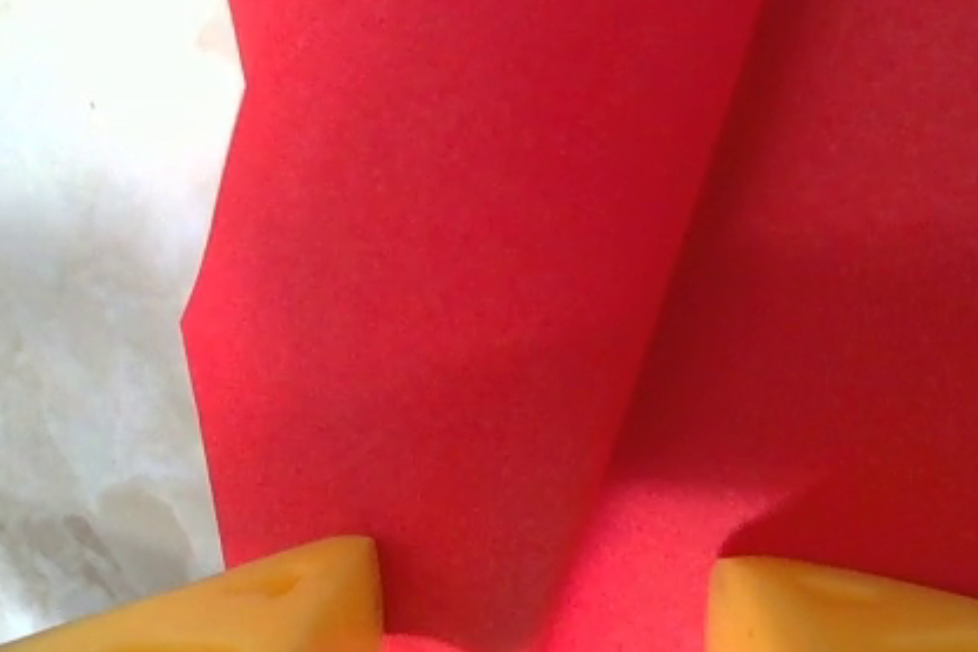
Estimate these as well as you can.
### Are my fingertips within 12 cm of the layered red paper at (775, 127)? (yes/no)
yes

